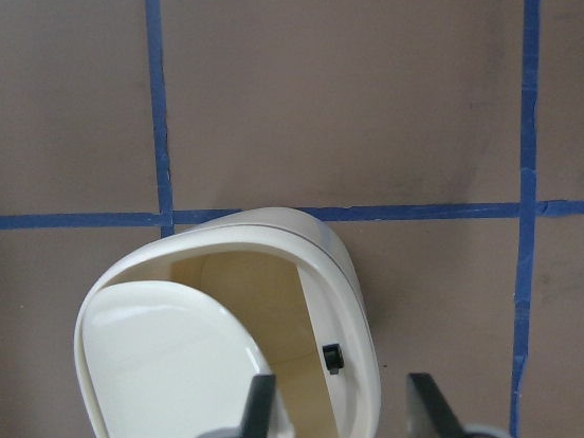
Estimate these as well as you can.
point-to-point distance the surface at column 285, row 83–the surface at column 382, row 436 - 258 mm
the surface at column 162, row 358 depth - 209 mm
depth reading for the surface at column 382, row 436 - 350 mm
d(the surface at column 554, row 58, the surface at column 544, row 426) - 249 mm
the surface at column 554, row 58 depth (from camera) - 300 mm
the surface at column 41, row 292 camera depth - 362 mm
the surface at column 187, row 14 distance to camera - 322 mm
